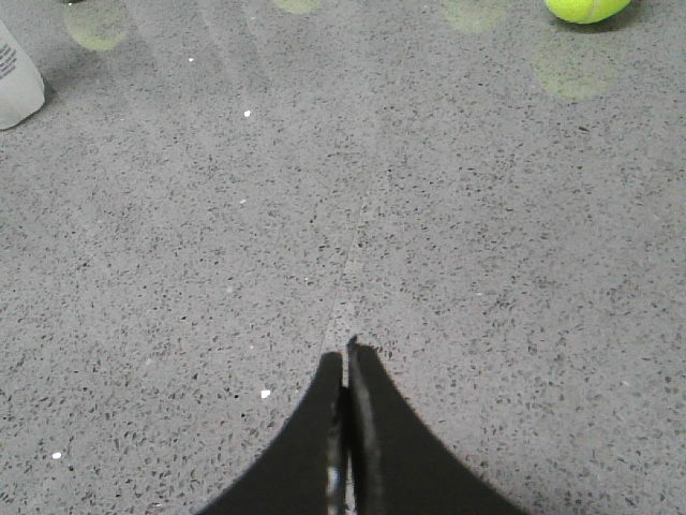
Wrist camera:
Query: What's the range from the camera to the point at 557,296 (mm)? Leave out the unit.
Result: 252
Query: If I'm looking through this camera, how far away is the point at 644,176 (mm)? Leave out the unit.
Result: 288
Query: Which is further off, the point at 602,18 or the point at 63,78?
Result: point at 63,78
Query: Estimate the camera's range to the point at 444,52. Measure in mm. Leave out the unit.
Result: 397
